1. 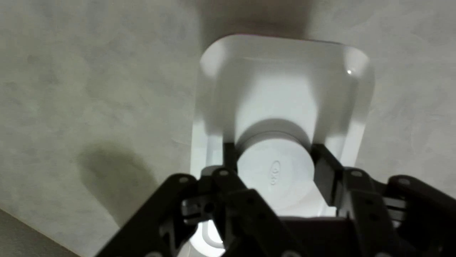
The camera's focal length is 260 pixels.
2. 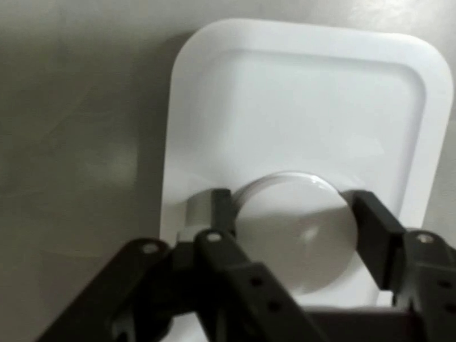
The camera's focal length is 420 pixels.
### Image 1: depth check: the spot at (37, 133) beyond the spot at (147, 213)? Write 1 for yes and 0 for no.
1

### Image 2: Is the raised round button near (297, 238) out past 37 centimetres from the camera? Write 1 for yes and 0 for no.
0

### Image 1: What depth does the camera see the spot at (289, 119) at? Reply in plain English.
It's roughly 16.6 centimetres from the lens.

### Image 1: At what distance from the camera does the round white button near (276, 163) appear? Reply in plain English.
That's 15.9 centimetres.

